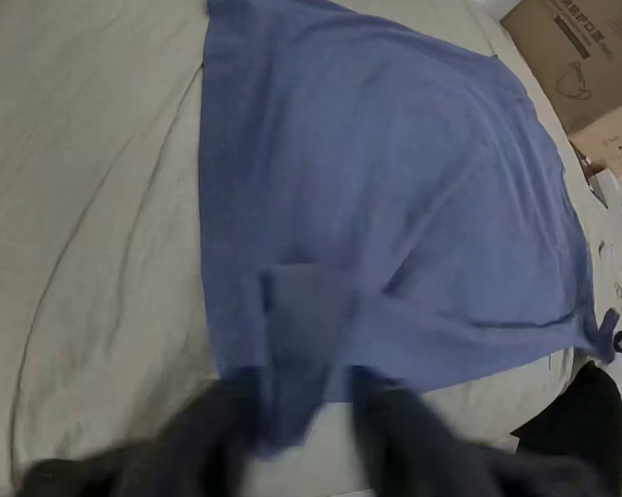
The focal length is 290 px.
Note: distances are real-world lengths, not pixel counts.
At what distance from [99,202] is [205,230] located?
69 millimetres

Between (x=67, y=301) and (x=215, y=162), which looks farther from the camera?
(x=215, y=162)

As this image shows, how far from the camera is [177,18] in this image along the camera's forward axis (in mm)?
201

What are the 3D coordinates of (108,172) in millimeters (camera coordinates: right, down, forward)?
(-126, -48, 150)

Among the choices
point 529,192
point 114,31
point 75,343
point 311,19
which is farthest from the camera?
point 529,192

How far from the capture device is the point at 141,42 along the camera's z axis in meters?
0.181

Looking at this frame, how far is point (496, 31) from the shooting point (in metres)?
0.646

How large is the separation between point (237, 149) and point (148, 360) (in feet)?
0.478

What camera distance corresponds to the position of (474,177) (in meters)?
0.277

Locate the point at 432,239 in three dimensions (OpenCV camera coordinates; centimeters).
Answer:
(10.2, -0.8, 23.2)

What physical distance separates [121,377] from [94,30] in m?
0.290

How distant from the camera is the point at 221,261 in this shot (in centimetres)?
16.9

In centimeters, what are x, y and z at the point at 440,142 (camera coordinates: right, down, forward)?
(13.3, -10.9, 27.0)

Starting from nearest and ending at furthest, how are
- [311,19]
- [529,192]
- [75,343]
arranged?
[75,343] → [311,19] → [529,192]

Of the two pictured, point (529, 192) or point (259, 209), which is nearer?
point (259, 209)

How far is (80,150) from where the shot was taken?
0.145m

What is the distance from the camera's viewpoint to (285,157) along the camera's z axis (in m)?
0.197

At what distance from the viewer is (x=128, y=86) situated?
0.168 m

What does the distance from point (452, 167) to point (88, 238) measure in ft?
1.016

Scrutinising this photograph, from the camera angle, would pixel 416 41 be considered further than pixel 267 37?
Yes

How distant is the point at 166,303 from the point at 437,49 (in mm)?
453

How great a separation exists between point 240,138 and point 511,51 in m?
0.935

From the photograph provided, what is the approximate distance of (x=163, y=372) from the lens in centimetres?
13.9
